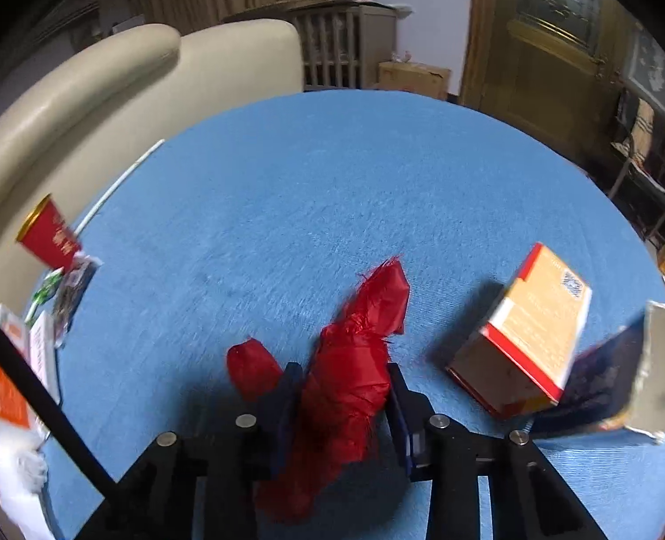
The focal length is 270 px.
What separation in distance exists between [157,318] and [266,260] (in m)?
0.09

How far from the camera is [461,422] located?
0.11 m

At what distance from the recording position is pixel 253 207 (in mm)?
220

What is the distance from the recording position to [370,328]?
125mm

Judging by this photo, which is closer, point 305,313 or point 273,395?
point 273,395

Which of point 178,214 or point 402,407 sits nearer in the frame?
point 402,407

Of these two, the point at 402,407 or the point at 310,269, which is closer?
the point at 402,407

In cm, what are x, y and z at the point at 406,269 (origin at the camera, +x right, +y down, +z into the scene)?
(4.8, -0.1, 17.2)

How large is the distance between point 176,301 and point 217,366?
62 millimetres

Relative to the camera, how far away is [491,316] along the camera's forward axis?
9.9 cm

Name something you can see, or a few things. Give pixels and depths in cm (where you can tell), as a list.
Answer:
- dark foil packet (621, 375)
- crumpled red plastic wrapper (352, 375): 9.8 cm
- orange carton (525, 335): 8.9 cm

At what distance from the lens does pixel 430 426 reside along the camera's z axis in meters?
0.07

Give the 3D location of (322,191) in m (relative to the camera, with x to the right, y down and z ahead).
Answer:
(-0.009, -0.067, 0.225)

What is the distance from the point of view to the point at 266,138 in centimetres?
30.0

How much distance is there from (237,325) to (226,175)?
0.17 m

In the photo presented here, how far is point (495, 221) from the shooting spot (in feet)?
0.64

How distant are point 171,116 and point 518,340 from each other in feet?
1.80

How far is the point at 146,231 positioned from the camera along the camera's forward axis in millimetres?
220
